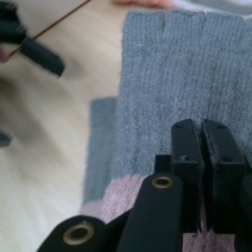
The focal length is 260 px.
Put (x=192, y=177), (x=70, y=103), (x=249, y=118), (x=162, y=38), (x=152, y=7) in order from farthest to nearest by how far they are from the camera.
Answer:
(x=152, y=7) → (x=70, y=103) → (x=162, y=38) → (x=249, y=118) → (x=192, y=177)

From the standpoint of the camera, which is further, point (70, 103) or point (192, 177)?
point (70, 103)

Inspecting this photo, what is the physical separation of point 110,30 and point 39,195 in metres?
0.190

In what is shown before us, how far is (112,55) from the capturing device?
0.913 feet

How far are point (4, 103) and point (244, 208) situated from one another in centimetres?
28.2

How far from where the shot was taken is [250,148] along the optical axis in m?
0.100

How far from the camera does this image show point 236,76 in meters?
0.107

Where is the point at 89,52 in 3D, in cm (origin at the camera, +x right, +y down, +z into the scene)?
(-3.8, -8.0, 29.2)

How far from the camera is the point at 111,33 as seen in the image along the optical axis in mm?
297

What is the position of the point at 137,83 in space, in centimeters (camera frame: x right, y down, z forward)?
(0.6, -2.1, 12.6)

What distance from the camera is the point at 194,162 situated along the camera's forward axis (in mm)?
71

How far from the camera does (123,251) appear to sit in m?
0.049

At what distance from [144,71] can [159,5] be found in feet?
0.626

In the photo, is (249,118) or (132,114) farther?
(132,114)

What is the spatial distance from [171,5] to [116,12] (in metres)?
0.078

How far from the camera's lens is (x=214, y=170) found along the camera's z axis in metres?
0.069

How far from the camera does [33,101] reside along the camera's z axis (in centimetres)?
28.1
